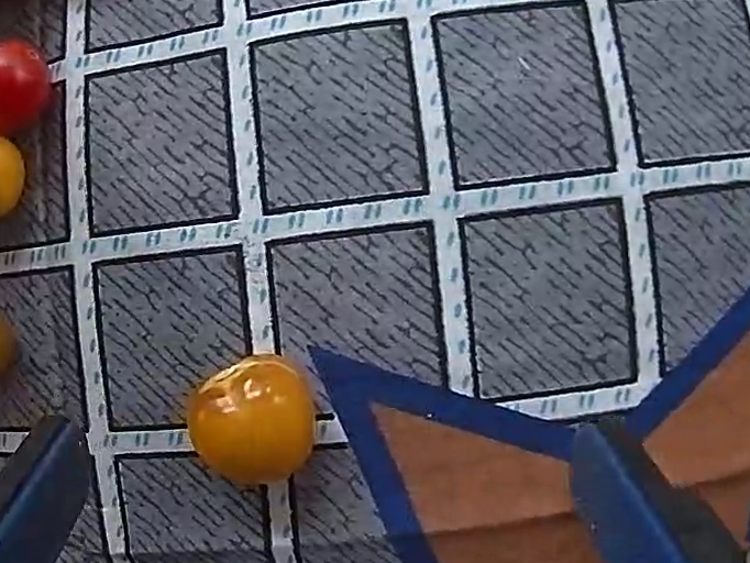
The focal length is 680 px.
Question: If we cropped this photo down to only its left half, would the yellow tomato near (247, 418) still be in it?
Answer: Yes.

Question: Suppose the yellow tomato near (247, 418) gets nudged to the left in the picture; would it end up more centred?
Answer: No.

